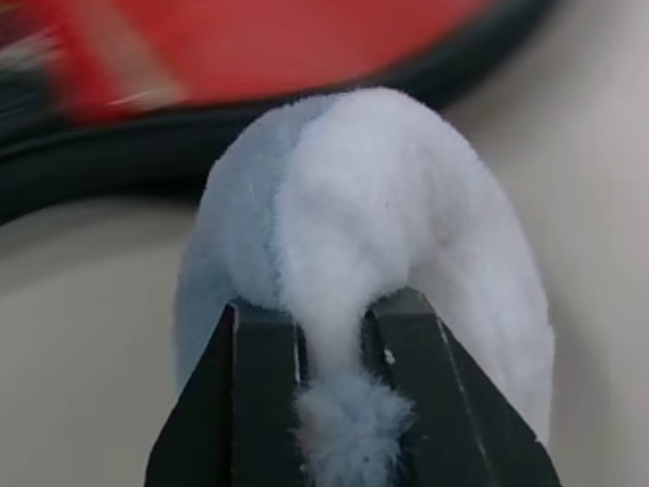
Q: distance between the point @ (360, 208) and pixel (26, 77)? I need it in cm. Digits only.
12.6
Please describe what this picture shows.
A dark two-fingered gripper is pinching a soft, fuzzy white and pale blue object, with a blurred red and black object behind it.
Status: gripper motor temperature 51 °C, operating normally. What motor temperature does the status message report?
51 °C
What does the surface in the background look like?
It is a plain, pale greyish-beige surface.
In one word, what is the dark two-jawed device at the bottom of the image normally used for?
Gripping
